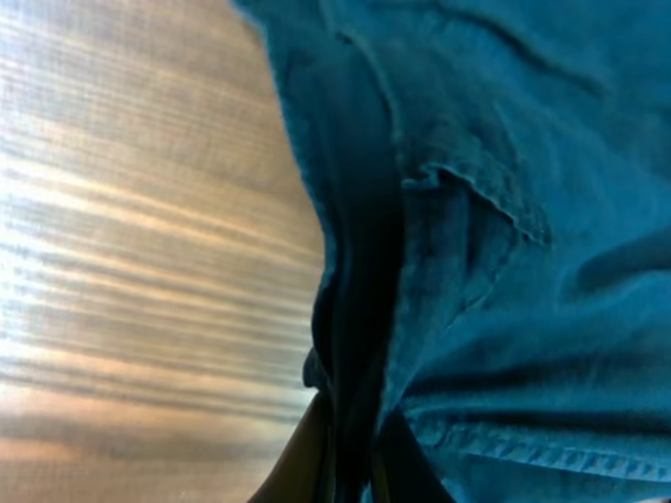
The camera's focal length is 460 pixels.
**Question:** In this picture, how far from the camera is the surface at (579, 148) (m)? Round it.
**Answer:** The surface at (579, 148) has a depth from the camera of 0.22 metres.

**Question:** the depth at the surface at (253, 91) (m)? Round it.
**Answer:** The depth of the surface at (253, 91) is 0.19 metres.

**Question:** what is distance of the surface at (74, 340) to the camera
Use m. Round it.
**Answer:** The depth of the surface at (74, 340) is 0.20 metres.

